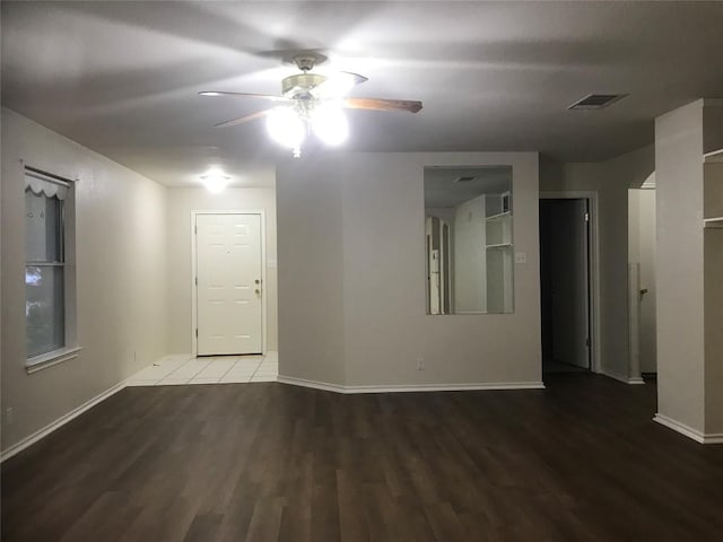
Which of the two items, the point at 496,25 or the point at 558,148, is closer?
the point at 496,25

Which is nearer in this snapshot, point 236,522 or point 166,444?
point 236,522

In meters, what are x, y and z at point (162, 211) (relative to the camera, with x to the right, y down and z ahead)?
(-2.67, -0.79, 6.95)

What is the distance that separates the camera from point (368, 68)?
2.87 m

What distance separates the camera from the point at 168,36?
2461mm

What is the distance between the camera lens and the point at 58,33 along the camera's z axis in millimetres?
2426

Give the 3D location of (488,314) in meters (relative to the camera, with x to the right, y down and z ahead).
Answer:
(1.25, 0.43, 5.12)

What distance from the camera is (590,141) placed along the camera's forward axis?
15.6 feet

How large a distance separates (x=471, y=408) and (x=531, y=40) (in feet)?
9.84

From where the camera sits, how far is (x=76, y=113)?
11.9 ft

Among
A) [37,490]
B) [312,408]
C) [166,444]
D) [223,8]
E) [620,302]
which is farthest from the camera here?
[620,302]

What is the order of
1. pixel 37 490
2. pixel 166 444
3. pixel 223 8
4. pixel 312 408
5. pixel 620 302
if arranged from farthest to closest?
1. pixel 620 302
2. pixel 312 408
3. pixel 166 444
4. pixel 37 490
5. pixel 223 8

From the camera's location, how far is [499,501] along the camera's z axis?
274 cm

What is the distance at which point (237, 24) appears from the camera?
2.34 metres

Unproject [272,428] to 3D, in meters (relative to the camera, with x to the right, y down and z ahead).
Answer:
(-0.68, 1.21, 3.98)

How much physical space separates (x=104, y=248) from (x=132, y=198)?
98 cm

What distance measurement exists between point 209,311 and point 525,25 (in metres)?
5.82

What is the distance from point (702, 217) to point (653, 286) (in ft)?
7.44

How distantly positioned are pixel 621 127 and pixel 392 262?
229cm

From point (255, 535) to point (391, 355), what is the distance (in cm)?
280

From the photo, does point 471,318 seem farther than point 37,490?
Yes

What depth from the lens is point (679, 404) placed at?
3.82 metres

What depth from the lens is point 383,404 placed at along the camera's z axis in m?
4.60
